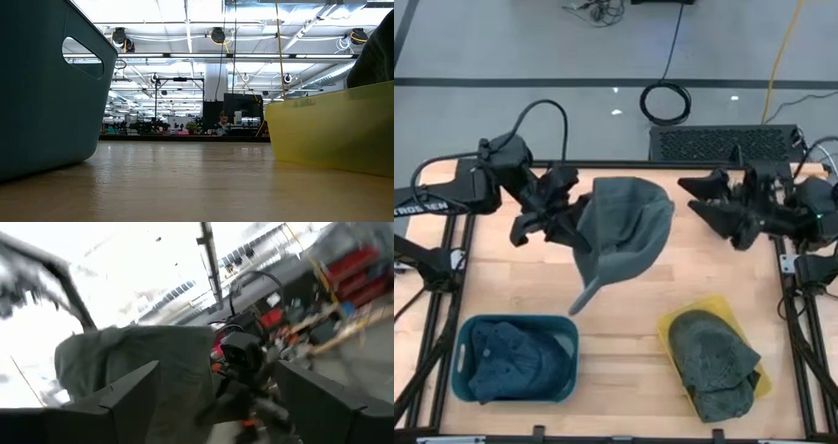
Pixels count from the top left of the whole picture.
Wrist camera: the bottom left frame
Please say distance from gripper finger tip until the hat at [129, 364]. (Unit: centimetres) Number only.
8.5
